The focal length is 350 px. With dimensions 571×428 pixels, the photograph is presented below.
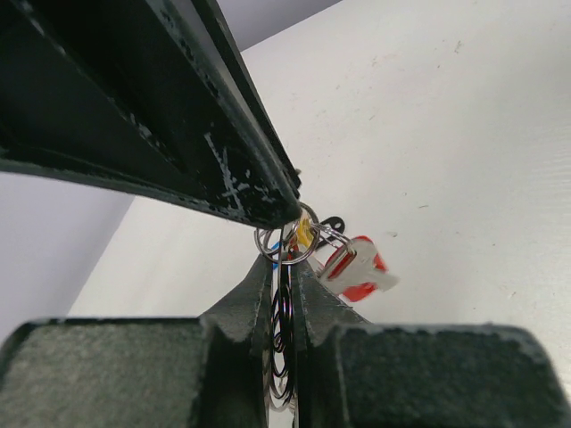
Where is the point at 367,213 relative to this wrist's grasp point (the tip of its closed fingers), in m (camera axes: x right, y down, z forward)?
(0.067, -0.021, 0.140)

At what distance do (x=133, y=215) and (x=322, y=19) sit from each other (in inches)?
17.39

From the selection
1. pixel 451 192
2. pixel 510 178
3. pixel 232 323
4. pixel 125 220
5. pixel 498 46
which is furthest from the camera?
pixel 125 220

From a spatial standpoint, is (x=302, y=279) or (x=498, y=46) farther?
(x=498, y=46)

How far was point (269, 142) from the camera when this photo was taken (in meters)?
0.104

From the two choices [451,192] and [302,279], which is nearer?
[302,279]

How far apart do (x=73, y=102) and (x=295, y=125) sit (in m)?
0.360

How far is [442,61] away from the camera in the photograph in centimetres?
32.7

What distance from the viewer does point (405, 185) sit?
0.917 ft

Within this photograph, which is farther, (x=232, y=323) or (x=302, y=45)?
(x=302, y=45)

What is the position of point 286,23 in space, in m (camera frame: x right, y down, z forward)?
(0.002, -0.367, 0.657)

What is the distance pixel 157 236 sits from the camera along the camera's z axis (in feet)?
1.628

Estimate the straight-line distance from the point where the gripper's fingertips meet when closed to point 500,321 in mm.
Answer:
133

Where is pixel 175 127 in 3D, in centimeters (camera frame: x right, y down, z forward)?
(-2.7, -2.2, 8.6)

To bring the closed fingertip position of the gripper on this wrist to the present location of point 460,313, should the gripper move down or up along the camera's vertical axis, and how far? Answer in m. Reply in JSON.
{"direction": "down", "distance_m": 0.039}

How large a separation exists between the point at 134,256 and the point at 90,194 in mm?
173

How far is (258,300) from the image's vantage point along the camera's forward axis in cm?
9.3

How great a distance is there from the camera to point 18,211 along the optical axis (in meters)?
0.525

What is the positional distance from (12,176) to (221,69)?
0.596 metres

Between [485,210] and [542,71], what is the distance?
12.2 cm

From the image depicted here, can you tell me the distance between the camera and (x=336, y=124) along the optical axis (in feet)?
1.234

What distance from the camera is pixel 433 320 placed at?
21.5 cm

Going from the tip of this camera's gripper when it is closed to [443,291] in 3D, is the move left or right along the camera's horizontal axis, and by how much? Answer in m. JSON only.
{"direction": "right", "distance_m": 0.100}

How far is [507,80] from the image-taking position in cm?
27.2

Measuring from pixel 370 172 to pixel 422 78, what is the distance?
0.360 ft

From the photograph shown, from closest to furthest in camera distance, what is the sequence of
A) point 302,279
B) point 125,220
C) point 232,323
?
point 232,323
point 302,279
point 125,220

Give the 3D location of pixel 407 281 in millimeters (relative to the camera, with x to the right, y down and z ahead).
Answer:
(83, 44, 238)
